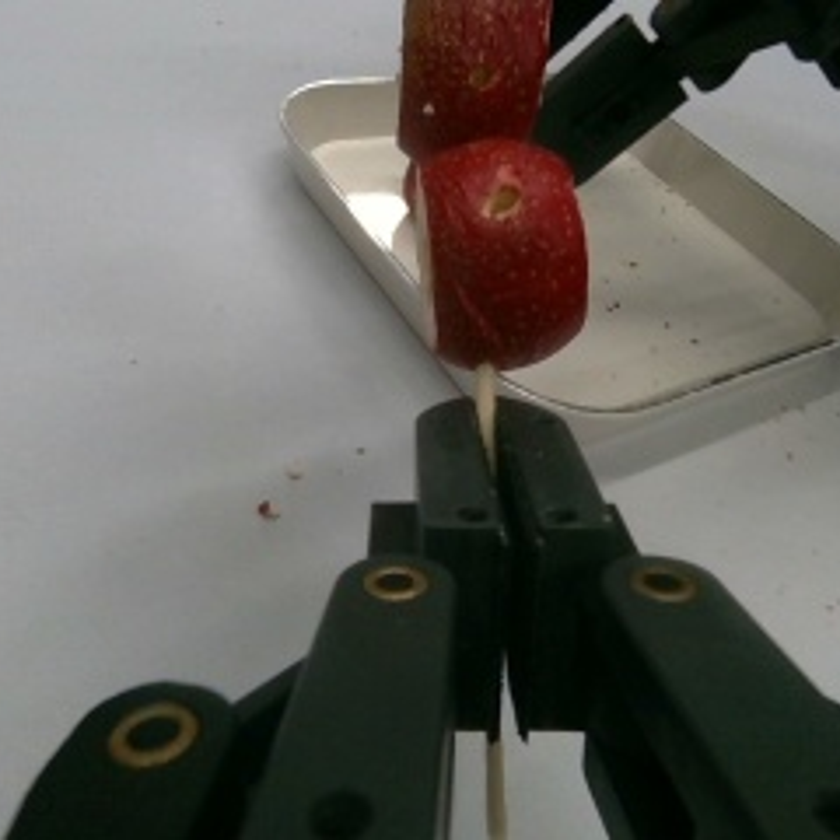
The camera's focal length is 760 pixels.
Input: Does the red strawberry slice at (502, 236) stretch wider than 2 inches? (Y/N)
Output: N
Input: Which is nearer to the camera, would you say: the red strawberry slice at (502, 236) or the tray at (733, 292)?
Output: Going with the red strawberry slice.
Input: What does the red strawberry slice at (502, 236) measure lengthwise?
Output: Approximately 1.1 inches.
